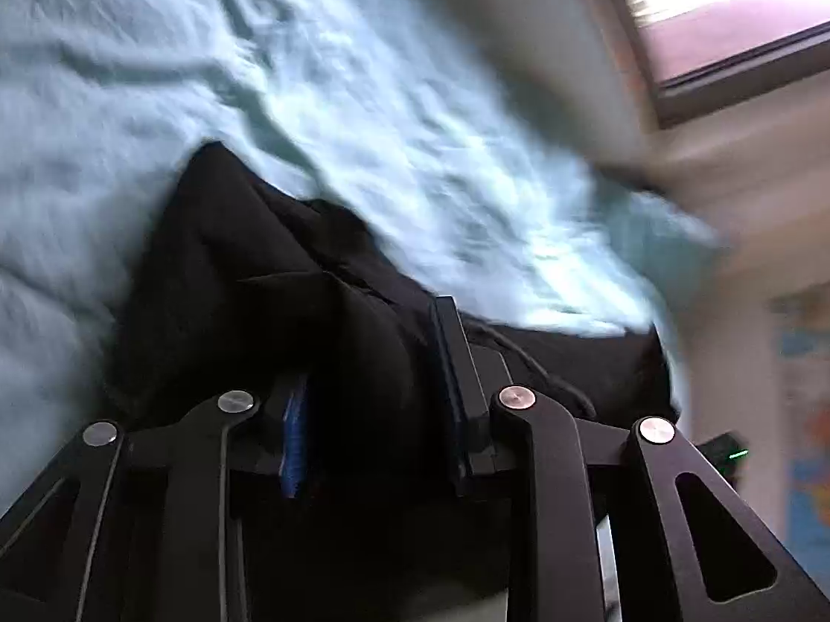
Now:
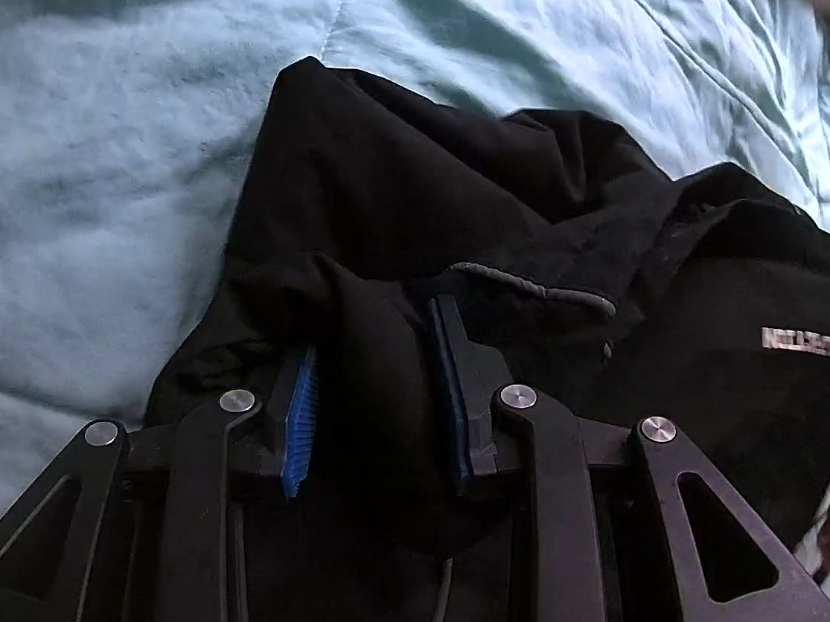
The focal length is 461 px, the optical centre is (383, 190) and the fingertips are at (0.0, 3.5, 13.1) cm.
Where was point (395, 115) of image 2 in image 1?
[256, 193]
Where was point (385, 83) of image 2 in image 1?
[247, 169]
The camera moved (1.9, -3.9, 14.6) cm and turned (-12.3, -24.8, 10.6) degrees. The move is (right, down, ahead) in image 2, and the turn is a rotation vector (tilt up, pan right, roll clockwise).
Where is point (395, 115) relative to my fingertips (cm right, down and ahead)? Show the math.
Same point in image 1: (256, 193)
Lens distortion: too large to triangulate
Estimated depth ≈ 15.7 cm
Right of the camera = (x - centre x) · depth / focal length = (395 - 383) · 15.7 / 461 = 0.4 cm
Down from the camera = (y - centre y) · depth / focal length = (115 - 190) · 15.7 / 461 = -2.6 cm
Offset = (right, down, depth) - fingertips = (0.4, -2.6, 15.7) - (0.0, 3.5, 13.1) = (0.4, -6.1, 2.6) cm
If I closed now, would that point be between the fingertips? no
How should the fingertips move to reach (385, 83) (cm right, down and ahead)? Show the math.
Same point in image 1: (247, 169)
Lens distortion: too large to triangulate
Estimated depth ≈ 15.9 cm
Right of the camera = (x - centre x) · depth / focal length = (385 - 383) · 15.9 / 461 = 0.1 cm
Down from the camera = (y - centre y) · depth / focal length = (83 - 190) · 15.9 / 461 = -3.7 cm
Offset = (right, down, depth) - fingertips = (0.1, -3.7, 15.9) - (0.0, 3.5, 13.1) = (0.1, -7.2, 2.8) cm
If I closed now, would that point be between the fingertips? no
